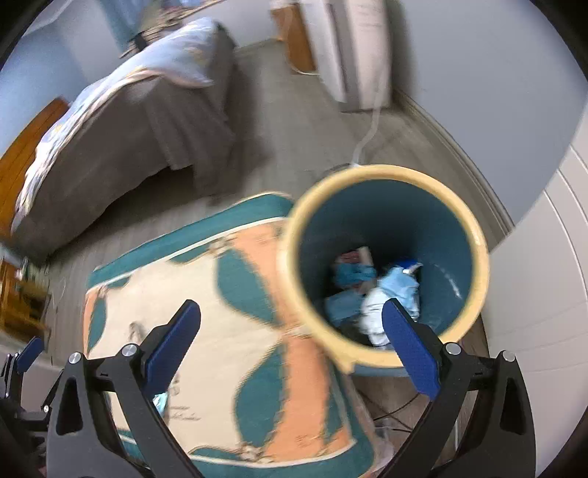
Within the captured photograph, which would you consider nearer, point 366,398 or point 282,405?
point 282,405

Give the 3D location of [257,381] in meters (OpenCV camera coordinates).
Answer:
(-0.038, 0.163, 0.225)

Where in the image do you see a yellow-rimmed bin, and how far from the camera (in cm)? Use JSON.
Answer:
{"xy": [386, 172], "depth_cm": 29.2}

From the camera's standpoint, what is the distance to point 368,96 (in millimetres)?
759

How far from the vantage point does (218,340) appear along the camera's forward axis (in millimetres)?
265

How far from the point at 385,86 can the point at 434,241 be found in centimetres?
76.1

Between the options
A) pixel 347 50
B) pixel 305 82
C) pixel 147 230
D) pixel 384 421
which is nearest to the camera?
pixel 384 421

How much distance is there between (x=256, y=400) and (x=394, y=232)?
342mm

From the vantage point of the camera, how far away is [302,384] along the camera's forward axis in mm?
213

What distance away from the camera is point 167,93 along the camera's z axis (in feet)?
1.599

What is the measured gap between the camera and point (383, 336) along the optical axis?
1.083 ft

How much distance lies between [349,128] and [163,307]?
82.6 centimetres

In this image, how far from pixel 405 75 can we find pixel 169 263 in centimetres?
100.3

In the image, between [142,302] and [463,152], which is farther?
[463,152]

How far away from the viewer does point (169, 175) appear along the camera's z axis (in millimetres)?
911

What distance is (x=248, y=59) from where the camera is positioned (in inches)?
68.92

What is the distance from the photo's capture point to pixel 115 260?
15.14 inches

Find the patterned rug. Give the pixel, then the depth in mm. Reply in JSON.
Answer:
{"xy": [228, 331], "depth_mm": 267}

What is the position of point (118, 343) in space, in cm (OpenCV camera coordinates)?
(-32.6, 19.5, 30.1)
